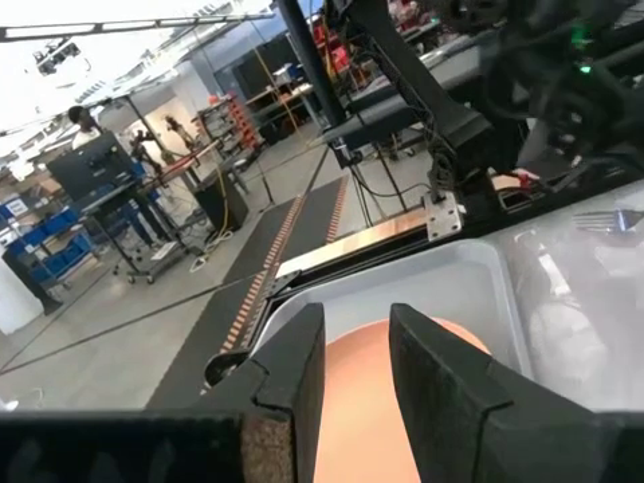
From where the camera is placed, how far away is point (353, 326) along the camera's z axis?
23.26 inches

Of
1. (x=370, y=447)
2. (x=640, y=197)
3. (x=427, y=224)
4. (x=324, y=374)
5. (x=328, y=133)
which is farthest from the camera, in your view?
(x=328, y=133)

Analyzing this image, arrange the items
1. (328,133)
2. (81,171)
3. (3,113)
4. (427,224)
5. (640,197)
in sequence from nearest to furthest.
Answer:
(640,197) → (427,224) → (328,133) → (81,171) → (3,113)

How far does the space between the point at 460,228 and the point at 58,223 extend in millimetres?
5304

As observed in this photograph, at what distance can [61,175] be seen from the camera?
4.065 metres

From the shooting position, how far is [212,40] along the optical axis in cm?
527.4

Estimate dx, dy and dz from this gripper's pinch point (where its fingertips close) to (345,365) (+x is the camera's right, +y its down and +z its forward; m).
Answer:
(0.019, 0.127, 0.404)

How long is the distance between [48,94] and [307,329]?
6140 millimetres

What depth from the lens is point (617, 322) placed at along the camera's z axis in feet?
1.294

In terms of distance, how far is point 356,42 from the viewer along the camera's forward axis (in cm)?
60.6

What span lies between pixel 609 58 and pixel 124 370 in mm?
3072

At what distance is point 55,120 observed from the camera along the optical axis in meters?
5.143

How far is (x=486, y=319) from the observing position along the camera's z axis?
0.478 m

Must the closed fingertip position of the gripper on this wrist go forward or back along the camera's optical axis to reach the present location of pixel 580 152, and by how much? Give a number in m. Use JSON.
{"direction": "forward", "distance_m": 0.268}

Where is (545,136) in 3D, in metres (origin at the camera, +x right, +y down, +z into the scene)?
(0.196, -0.092, 0.382)

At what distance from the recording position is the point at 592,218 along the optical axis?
20.89 inches

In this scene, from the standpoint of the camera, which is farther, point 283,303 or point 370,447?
point 283,303

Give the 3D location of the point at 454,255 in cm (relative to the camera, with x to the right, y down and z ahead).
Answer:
(18.0, 1.9, 59.3)

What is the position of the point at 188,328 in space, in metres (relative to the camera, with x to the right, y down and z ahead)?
(-0.927, 0.601, 2.998)

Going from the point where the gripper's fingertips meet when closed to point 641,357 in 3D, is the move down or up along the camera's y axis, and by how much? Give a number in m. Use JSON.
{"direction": "down", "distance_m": 0.076}

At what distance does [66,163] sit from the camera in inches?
160.58

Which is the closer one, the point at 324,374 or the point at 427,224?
the point at 324,374

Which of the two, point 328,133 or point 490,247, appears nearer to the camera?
point 490,247

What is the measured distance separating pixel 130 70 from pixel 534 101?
18.948 ft

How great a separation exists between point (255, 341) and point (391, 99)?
0.668m

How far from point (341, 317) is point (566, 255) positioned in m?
0.297

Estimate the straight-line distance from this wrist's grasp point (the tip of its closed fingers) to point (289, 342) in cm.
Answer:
3.3
